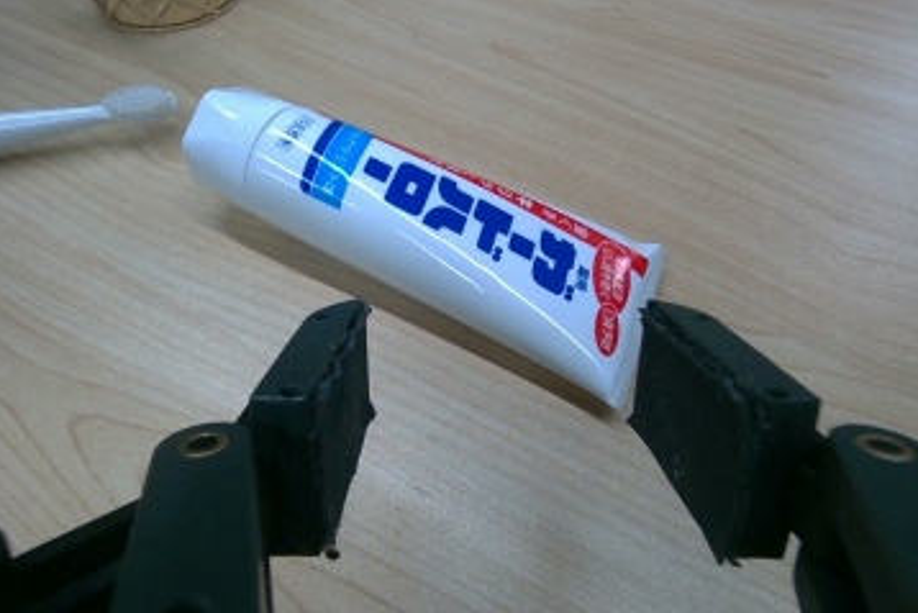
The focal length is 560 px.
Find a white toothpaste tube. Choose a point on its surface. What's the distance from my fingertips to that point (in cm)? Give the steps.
Where the fingertips would meet: at (499, 337), depth ~ 11.2 cm
White toothpaste tube: at (537, 275), depth ~ 16.0 cm
Forward = object depth - fingertip depth = 16.0 - 11.2 = 4.8 cm
Right of the fingertips ~ 1.5 cm
Down from the fingertips ~ -1.5 cm
Straight-line distance = sqrt(forward**2 + right**2 + down**2) = sqrt(4.8**2 + 1.5**2 + (-1.5)**2) = 5.2 cm
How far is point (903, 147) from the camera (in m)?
0.23
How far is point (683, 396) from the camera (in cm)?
8.6
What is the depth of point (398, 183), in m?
0.17
